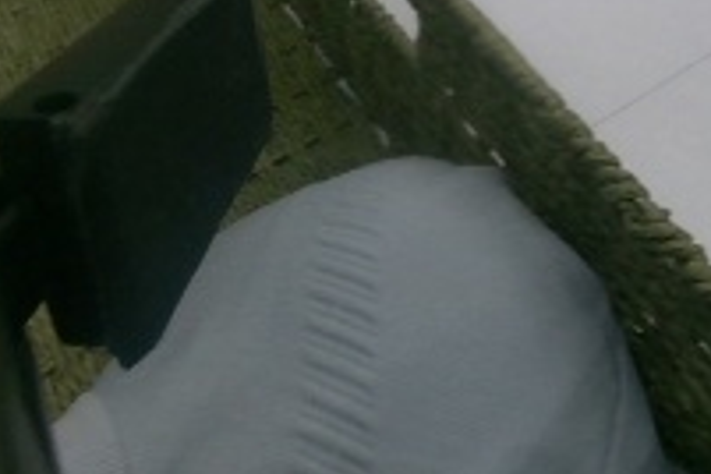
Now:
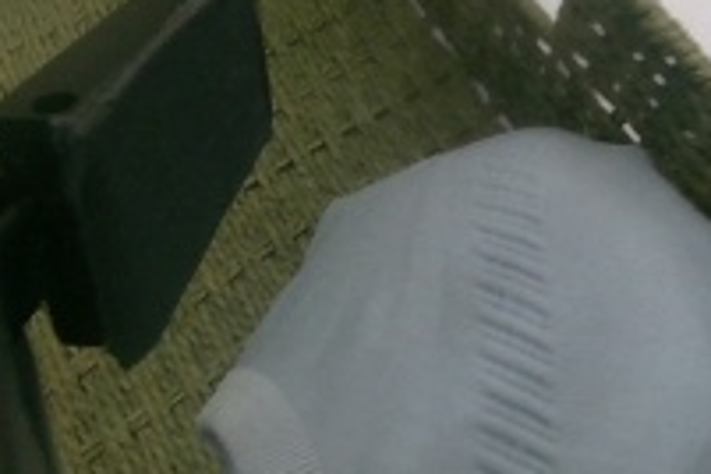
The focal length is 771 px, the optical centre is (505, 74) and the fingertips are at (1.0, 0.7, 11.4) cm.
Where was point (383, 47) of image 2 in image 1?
[286, 97]
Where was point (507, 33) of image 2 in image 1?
[391, 72]
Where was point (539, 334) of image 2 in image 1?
[365, 341]
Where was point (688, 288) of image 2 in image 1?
[523, 295]
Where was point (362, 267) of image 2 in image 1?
[205, 285]
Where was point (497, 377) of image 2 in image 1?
[320, 384]
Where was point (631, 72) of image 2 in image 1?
[483, 95]
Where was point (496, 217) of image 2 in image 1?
[338, 232]
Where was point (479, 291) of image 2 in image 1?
[310, 302]
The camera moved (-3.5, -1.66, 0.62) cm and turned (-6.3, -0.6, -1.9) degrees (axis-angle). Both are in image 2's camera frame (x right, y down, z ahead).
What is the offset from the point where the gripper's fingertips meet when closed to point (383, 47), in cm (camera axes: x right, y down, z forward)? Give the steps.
In image 1: (286, 97)
Lens distortion: small
With the camera's turn undone = (286, 97) rotated by (6.3, 0.6, 1.9) degrees = (295, 5)
Disparity in x = 295 - 383 = -88 px
Pixels from centre = 295 - 505 = -210 px
Depth = (focal length · move right - pixels from centre · move ahead) / disparity = (771 · (-3.5) - (-210) · 0.62) / (-88) = (-2698.5 - (-130.2)) / (-88) = -2568.3 / (-88) = 29.2 cm
Right of the camera = (x - centre x) · depth / focal length = (383 - 505) · 29.2 / 771 = -4.6 cm
Down from the camera = (y - centre y) · depth / focal length = (47 - 74) · 29.2 / 771 = -1.0 cm
From the fingertips = (right, down, depth) - fingertips = (-4.6, -1.0, 29.2) - (1.0, 0.7, 11.4) = (-5.6, -1.7, 17.8) cm
Would closing now pinch that exact spot? no
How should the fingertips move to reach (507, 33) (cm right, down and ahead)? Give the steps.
In image 1: (391, 72)
Lens distortion: small
With the camera's turn undone = (391, 72) rotated by (6.3, 0.6, 1.9) degrees = (400, -17)
Disparity in x = 400 - 507 = -107 px
Pixels from centre = 400 - 505 = -105 px
Depth = (focal length · move right - pixels from centre · move ahead) / disparity = (771 · (-3.5) - (-105) · 0.62) / (-107) = (-2698.5 - (-65.1)) / (-107) = -2633.4 / (-107) = 24.6 cm
Right of the camera = (x - centre x) · depth / focal length = (507 - 505) · 24.6 / 771 = 0.1 cm
Down from the camera = (y - centre y) · depth / focal length = (33 - 74) · 24.6 / 771 = -1.3 cm
From the fingertips = (right, down, depth) - fingertips = (0.1, -1.3, 24.6) - (1.0, 0.7, 11.4) = (-0.9, -2.0, 13.2) cm
Would closing now pinch that exact spot? no
